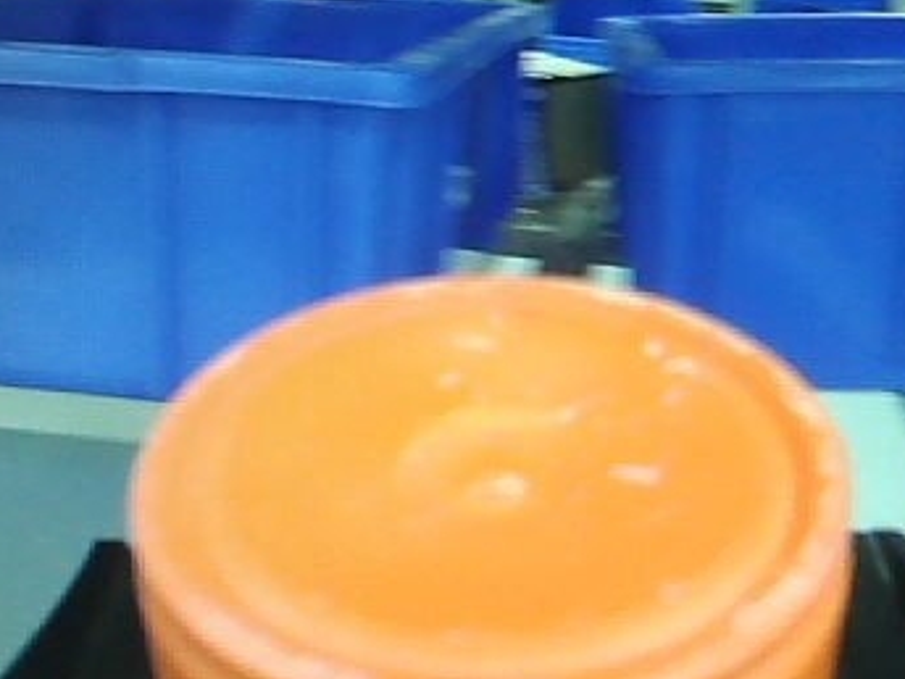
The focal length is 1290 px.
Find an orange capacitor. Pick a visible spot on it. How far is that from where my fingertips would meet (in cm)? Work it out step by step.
Where the fingertips would meet: pixel (480, 590), depth ≈ 12.0 cm
Orange capacitor: pixel (490, 469), depth ≈ 8.4 cm
Forward = object depth - fingertip depth = 8.4 - 12.0 = -3.6 cm
Right of the fingertips ≈ 0.1 cm
Down from the fingertips ≈ -1.7 cm
Distance = √(forward² + right² + down²) = √((-3.6)² + 0.1² + (-1.7)²) = 4.0 cm
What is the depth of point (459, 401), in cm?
9.0
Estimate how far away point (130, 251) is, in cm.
56.4
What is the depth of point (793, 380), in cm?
9.2
